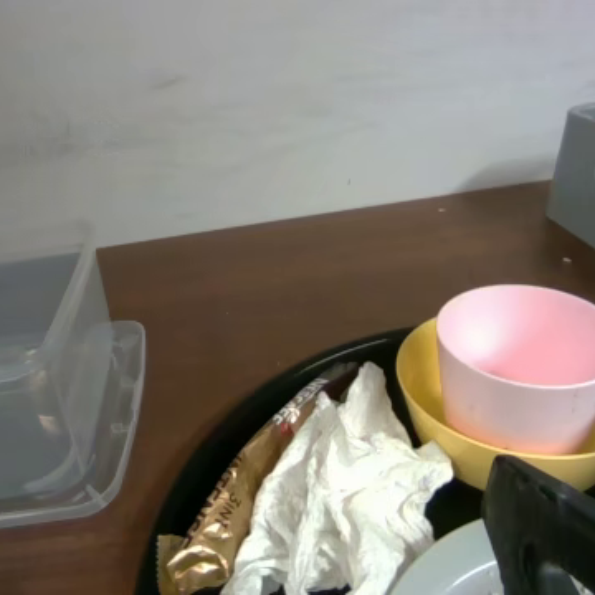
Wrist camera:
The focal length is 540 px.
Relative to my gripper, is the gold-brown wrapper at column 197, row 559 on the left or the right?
Left, that's it.
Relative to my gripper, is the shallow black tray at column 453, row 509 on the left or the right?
Right, that's it.
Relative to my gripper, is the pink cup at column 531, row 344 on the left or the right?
Right, that's it.
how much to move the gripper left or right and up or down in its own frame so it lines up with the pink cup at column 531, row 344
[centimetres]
The gripper should go 15 cm right and 7 cm down.
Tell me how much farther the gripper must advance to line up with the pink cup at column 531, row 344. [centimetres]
The pink cup at column 531, row 344: 16 cm.
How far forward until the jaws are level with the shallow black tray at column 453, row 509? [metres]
About 0.13 m.
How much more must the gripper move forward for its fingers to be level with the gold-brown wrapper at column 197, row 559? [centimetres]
About 9 cm.
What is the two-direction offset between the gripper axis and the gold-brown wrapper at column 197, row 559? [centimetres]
You'd move 1 cm left and 13 cm down.
